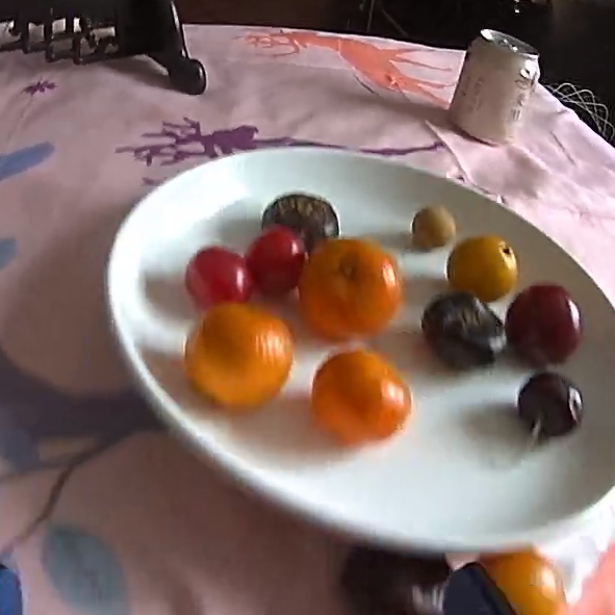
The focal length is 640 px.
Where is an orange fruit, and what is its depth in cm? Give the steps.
Location: (238, 354)
Edges: (192, 332), (287, 379)
Span in the image = √((287 - 192)² + (379 - 332)²) = 106 px
Actual span ≈ 3.9 cm
Distance from the camera = focal length × actual span / span in the image = 640 × 3.9 / 106 = 23.5 cm
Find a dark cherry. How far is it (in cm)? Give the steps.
Location: (464, 331)
Edges: (432, 301), (493, 362)
Span in the image = √((493 - 432)² + (362 - 301)²) = 86 px
Actual span ≈ 3.8 cm
Distance from the camera = focal length × actual span / span in the image = 640 × 3.8 / 86 = 28.3 cm
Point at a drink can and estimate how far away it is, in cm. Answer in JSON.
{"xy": [498, 72], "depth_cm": 43.3}
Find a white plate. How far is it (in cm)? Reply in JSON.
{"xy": [458, 481], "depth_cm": 24.1}
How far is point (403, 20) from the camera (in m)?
1.01
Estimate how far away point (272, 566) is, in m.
0.22
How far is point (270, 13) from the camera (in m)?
1.03
